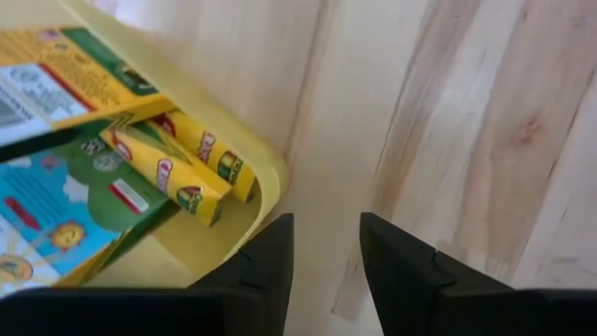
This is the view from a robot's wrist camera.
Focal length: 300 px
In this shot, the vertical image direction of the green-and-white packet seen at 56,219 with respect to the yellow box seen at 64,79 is down.
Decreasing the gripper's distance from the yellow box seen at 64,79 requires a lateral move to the left.
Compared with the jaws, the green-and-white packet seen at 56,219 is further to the left in the image.
